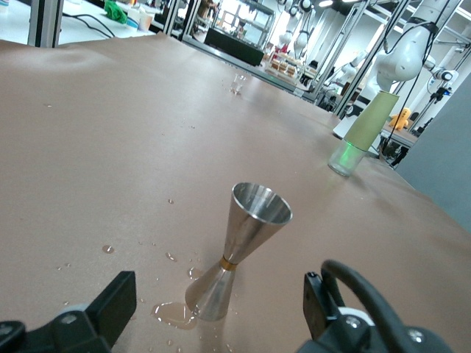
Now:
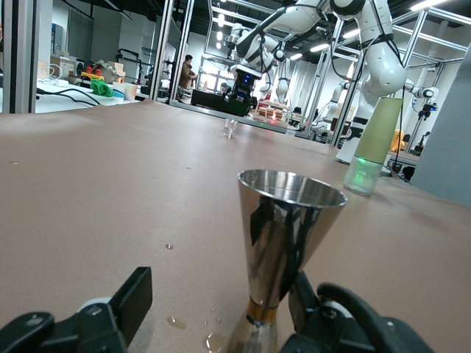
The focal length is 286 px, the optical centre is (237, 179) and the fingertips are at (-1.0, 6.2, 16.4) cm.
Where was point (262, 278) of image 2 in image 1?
[229, 245]
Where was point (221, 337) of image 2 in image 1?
[199, 271]
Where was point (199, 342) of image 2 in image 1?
[185, 271]
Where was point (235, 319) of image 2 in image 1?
[211, 263]
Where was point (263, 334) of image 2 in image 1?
[226, 276]
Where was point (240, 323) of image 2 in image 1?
[213, 267]
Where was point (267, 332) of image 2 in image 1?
[229, 275]
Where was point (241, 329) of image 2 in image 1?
[213, 270]
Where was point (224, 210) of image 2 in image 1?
[216, 175]
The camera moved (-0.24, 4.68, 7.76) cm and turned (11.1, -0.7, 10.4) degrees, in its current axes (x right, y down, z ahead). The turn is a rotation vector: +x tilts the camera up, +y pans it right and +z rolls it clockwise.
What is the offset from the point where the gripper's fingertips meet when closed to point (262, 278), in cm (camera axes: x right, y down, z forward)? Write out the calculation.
Match in image 1: (229, 245)
Lens distortion: small
Without the rotation = (229, 245) rotated by (-11.1, 0.7, -10.4) degrees = (250, 307)
Parallax in y = 307 - 278 = 29 px
Pixels from centre = 307 - 179 = 128 px
Depth = (focal length * move down - pixels from centre * move ahead) / parallax = (286 * 4.68 - 128 * 7.76) / 29 = (1338.48 - 993.28) / 29 = 345.2 / 29 = 11.9 cm
Right of the camera = (x - centre x) * depth / focal length = (262 - 237) * 11.9 / 286 = 1.0 cm
Down from the camera = (y - centre y) * depth / focal length = (278 - 179) * 11.9 / 286 = 4.1 cm
Offset = (right, down, depth) - fingertips = (1.0, 4.1, 11.9) - (-1.0, 6.2, 16.4) = (2.0, -2.1, -4.5) cm
Between the fingers? no
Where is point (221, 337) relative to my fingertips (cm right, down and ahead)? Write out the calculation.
Match in image 1: (199, 271)
Lens distortion: small
Without the rotation = (199, 271) rotated by (-11.1, 0.7, -10.4) degrees = (223, 342)
Parallax in y = 342 - 337 = 5 px, too small to triangulate
Depth ≈ 18.5 cm
Right of the camera = (x - centre x) * depth / focal length = (221 - 237) * 18.5 / 286 = -1.0 cm
Down from the camera = (y - centre y) * depth / focal length = (337 - 179) * 18.5 / 286 = 10.2 cm
Offset = (right, down, depth) - fingertips = (-1.0, 10.2, 18.5) - (-1.0, 6.2, 16.4) = (0.0, 4.0, 2.1) cm
Between the fingers? no
